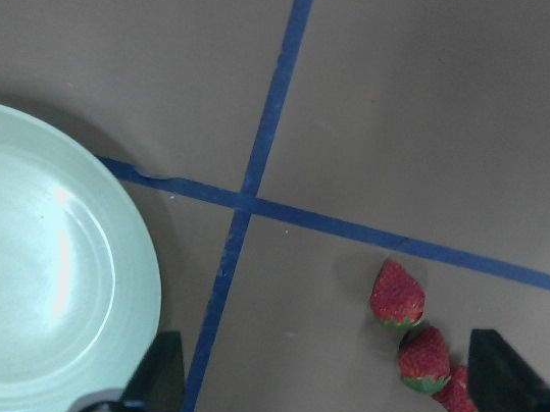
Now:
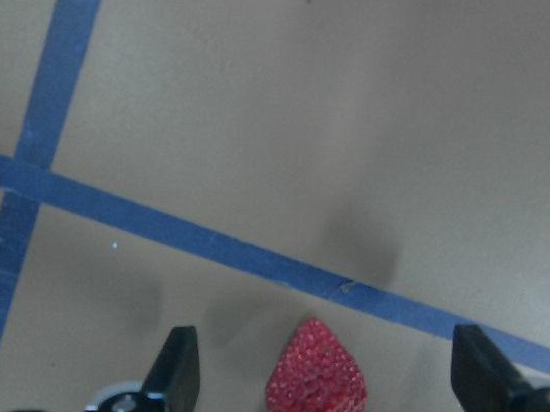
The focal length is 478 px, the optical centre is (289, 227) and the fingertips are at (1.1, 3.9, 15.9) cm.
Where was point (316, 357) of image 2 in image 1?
[395, 277]
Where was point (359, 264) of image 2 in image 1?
[412, 229]
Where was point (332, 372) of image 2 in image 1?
[405, 284]
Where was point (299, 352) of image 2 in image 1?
[386, 276]
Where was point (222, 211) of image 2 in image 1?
[338, 207]
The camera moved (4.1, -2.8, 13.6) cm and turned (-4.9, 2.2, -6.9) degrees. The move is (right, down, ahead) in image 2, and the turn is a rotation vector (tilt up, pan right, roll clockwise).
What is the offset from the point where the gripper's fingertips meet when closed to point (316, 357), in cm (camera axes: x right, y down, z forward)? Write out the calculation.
In image 1: (395, 277)
Lens distortion: small
Corrected for the turn = (395, 277) rotated by (4.9, -2.2, 6.9) degrees = (371, 247)
Parallax in y = 247 - 357 = -110 px
Pixels from centre = 247 - 227 = 20 px
Depth = (focal length * move down - pixels from centre * move ahead) / parallax = (478 * (-2.8) - 20 * 13.6) / (-110) = (-1338.4 - 272) / (-110) = -1610.4 / (-110) = 14.6 cm
Right of the camera = (x - centre x) * depth / focal length = (316 - 289) * 14.6 / 478 = 0.8 cm
Down from the camera = (y - centre y) * depth / focal length = (357 - 227) * 14.6 / 478 = 4.0 cm
From the fingertips = (right, down, depth) - fingertips = (0.8, 4.0, 14.6) - (1.1, 3.9, 15.9) = (-0.3, 0.1, -1.3) cm
Is that point where the fingertips would close? yes
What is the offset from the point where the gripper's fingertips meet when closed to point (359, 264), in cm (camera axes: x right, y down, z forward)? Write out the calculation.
In image 1: (412, 229)
Lens distortion: small
Corrected for the turn = (412, 229) rotated by (4.9, -2.2, 6.9) degrees = (394, 202)
Parallax in y = 202 - 264 = -62 px
Pixels from centre = 202 - 227 = -25 px
Depth = (focal length * move down - pixels from centre * move ahead) / parallax = (478 * (-2.8) - (-25) * 13.6) / (-62) = (-1338.4 - (-340)) / (-62) = -998.4 / (-62) = 16.1 cm
Right of the camera = (x - centre x) * depth / focal length = (359 - 289) * 16.1 / 478 = 2.4 cm
Down from the camera = (y - centre y) * depth / focal length = (264 - 227) * 16.1 / 478 = 1.2 cm
From the fingertips = (right, down, depth) - fingertips = (2.4, 1.2, 16.1) - (1.1, 3.9, 15.9) = (1.3, -2.7, 0.2) cm
Is that point where the fingertips would close? no
